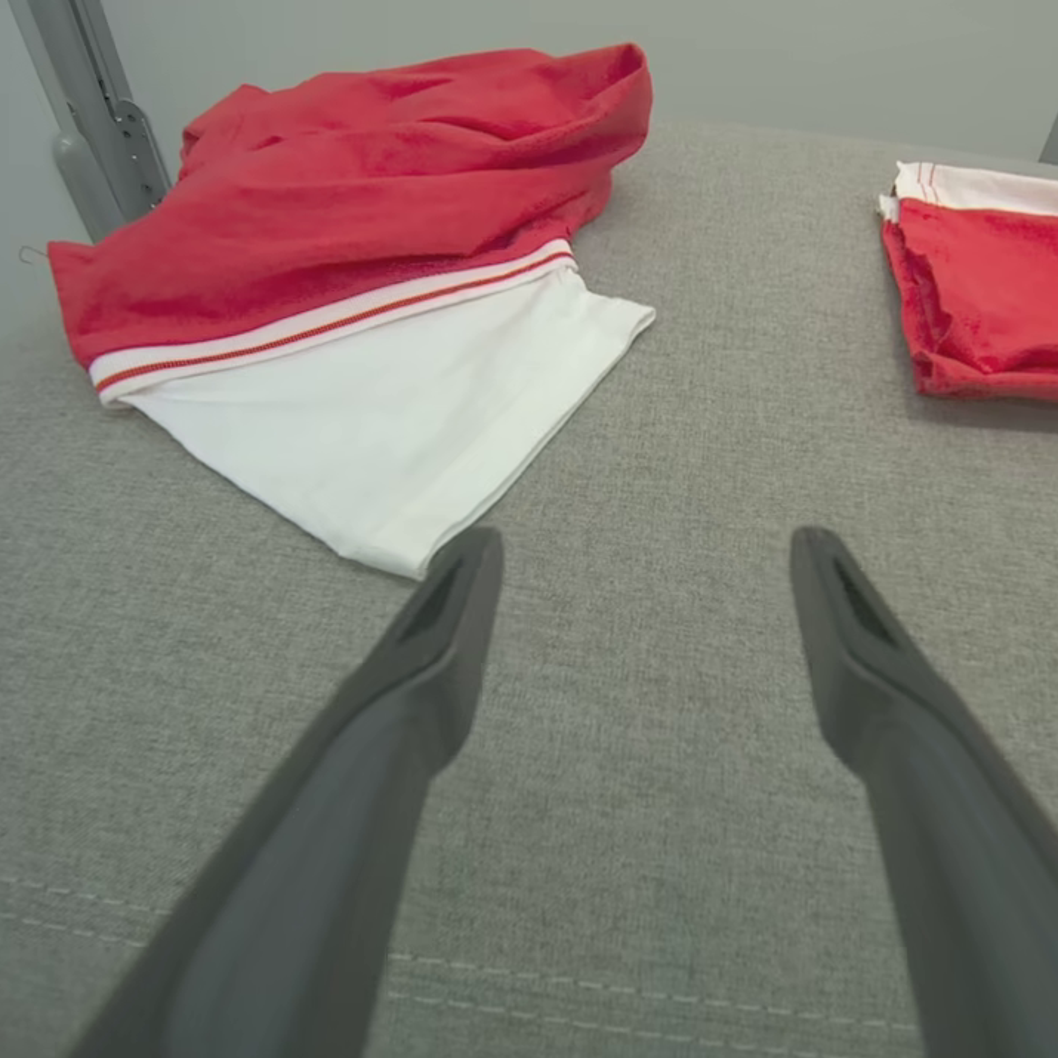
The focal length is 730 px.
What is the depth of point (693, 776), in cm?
16.7
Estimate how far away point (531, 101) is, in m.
0.30
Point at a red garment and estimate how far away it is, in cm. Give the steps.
Position in the image: (376, 179)
Opposite edges: (57, 280), (649, 98)
Apparent size = √((649 - 57)² + (280 - 98)²) = 619 px
True size ≈ 22.3 cm
Distance from the camera = focal length × true size / apparent size = 730 × 22.3 / 619 = 26.3 cm
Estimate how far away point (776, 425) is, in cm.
23.1
